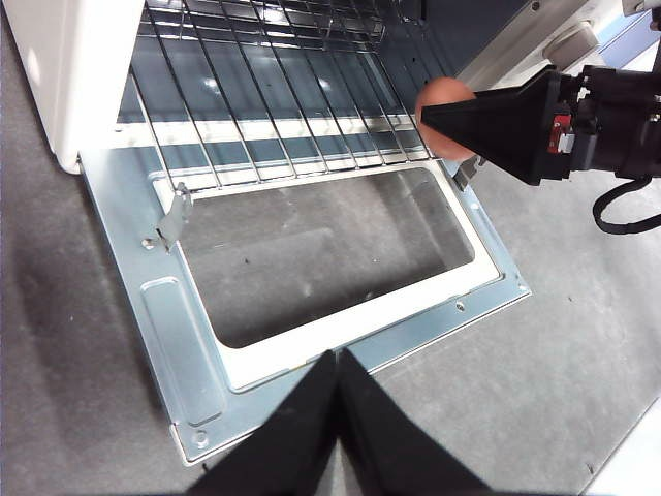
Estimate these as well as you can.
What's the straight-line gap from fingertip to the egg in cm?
25.6
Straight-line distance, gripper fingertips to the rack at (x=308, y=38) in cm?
36.3
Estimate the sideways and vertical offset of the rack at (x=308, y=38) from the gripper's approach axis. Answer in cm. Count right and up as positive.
[-2.7, 9.9]
